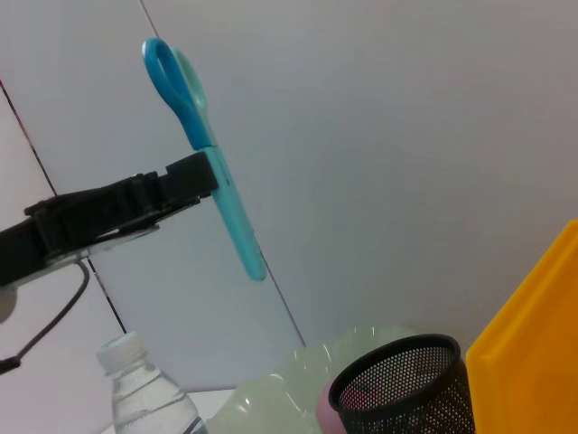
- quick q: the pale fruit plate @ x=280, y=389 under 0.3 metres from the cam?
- no
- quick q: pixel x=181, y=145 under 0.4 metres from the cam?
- no
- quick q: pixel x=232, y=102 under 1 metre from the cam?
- yes
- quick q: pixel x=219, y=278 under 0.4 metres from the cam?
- no
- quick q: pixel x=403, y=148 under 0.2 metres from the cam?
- no
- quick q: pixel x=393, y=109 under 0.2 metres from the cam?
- no
